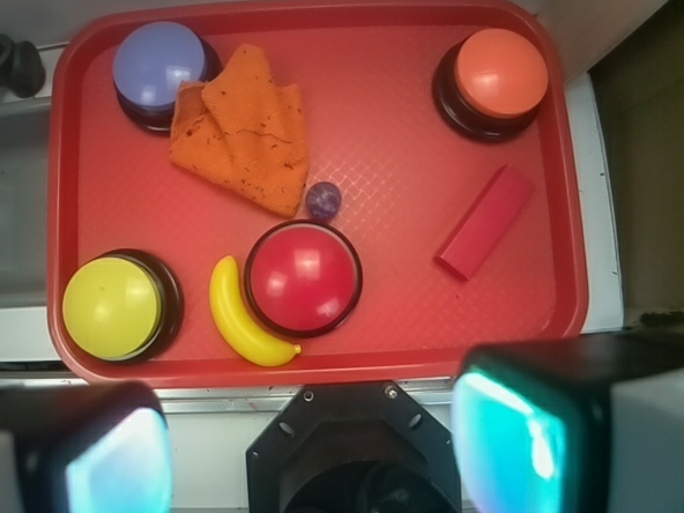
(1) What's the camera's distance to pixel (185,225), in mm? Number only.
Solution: 283
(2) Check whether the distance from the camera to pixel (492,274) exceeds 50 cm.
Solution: No.
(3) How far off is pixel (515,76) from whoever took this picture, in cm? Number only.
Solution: 28.3
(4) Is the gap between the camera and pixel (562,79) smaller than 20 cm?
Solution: No.
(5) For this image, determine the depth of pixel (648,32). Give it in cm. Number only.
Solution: 28.7
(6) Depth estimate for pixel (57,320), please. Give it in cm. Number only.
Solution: 25.4
